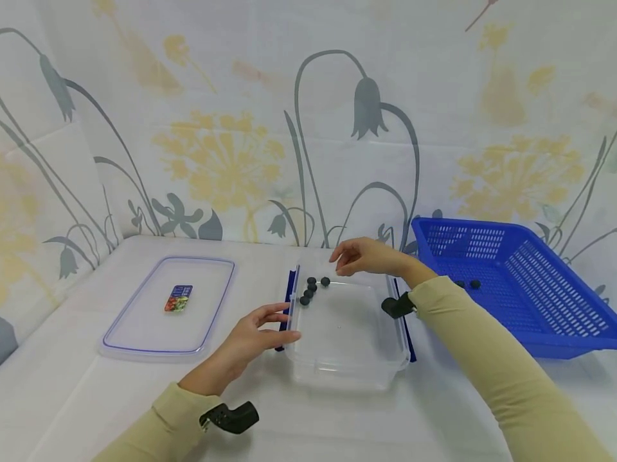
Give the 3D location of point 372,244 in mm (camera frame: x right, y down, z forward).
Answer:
(103, 24, 499)

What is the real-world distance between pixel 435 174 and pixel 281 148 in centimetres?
32.0

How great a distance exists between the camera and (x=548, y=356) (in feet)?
1.695

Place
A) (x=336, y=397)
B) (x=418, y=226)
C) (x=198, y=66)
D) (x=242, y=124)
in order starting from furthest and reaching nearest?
(x=418, y=226) → (x=242, y=124) → (x=198, y=66) → (x=336, y=397)

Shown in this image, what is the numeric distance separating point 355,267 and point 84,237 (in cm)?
53.3

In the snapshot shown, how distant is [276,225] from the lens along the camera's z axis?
2.413ft

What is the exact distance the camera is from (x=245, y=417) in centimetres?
36.3

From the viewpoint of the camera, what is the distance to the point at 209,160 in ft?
2.063

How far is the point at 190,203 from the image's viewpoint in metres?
0.704

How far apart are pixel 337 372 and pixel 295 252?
32.8 cm

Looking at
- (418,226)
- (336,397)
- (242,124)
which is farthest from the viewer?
(418,226)

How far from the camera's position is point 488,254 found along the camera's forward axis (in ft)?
2.462

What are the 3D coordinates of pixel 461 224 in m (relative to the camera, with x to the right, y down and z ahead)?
(0.358, -0.017, 0.724)

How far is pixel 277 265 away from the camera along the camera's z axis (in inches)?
27.10

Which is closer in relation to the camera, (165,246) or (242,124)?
(242,124)

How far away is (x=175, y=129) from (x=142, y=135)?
0.241ft

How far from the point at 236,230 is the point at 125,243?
0.271 m

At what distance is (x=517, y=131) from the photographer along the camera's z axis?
0.580 metres

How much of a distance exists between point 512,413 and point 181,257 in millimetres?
640

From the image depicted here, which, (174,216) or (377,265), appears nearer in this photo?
(377,265)

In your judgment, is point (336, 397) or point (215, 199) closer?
point (336, 397)

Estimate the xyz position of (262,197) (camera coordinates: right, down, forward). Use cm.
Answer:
(-10.1, -8.1, 68.2)

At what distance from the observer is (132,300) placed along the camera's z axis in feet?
1.896
